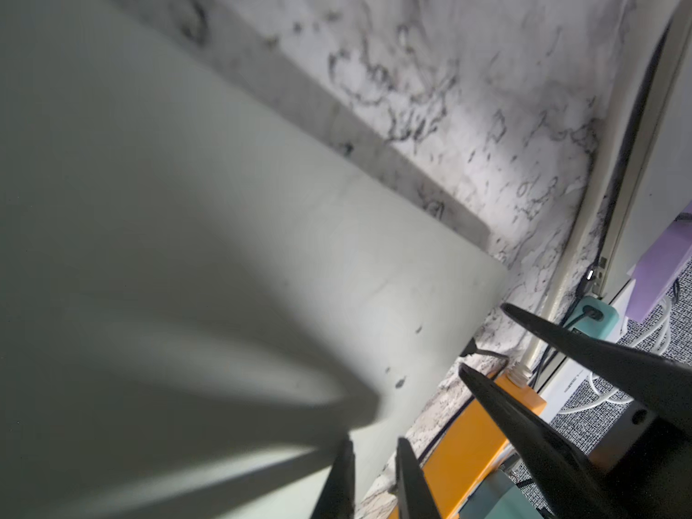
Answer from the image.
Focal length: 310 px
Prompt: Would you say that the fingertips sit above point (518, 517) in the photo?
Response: Yes.

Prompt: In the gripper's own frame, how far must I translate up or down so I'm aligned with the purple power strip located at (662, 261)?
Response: You'd move 3.5 cm down.

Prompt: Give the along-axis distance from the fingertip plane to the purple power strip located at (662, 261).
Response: Looks like 21.9 cm.

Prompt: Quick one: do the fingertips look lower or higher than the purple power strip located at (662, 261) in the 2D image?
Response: In the 2D image, the fingertips appear lower than the purple power strip located at (662, 261).

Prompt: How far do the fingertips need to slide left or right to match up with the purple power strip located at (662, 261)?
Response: Estimate: 29.5 cm right.

